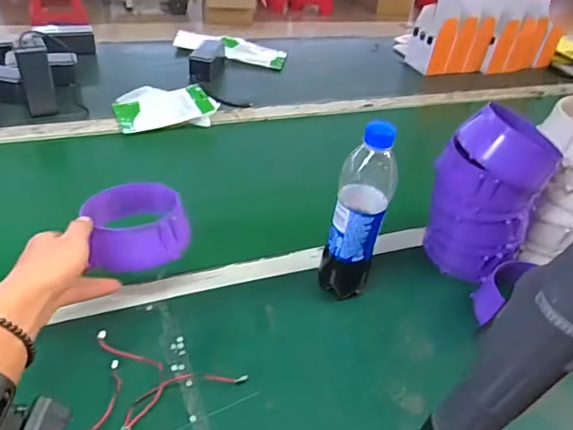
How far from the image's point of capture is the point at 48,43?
0.837 meters

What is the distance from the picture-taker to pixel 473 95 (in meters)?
1.221

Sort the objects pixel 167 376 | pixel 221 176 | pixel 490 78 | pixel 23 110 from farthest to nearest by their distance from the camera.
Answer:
1. pixel 490 78
2. pixel 221 176
3. pixel 23 110
4. pixel 167 376

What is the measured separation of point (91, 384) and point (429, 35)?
110.2 centimetres

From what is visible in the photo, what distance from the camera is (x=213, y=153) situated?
1.047 meters

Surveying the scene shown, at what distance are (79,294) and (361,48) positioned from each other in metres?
1.150

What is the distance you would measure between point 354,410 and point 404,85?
3.570 feet

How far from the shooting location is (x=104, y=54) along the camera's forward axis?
121.2 centimetres

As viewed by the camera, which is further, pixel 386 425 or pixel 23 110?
pixel 23 110

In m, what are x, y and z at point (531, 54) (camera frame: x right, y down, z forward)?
(0.683, -0.446, 1.368)

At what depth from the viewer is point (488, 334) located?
0.247 m

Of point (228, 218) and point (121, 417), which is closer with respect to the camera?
point (121, 417)

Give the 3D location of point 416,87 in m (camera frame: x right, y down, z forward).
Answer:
(0.362, -0.354, 1.364)

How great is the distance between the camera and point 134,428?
0.467 meters

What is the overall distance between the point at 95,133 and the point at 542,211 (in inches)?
29.11

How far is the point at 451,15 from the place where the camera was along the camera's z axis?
46.67 inches

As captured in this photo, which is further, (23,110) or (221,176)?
(221,176)

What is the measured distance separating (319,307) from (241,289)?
102mm

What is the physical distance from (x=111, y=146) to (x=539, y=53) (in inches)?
46.39

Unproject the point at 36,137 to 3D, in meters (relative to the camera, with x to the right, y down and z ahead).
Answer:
(-0.436, -0.135, 0.854)

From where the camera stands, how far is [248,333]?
578mm

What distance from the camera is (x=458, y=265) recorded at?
683mm

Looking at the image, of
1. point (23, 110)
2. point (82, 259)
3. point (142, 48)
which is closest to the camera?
point (82, 259)
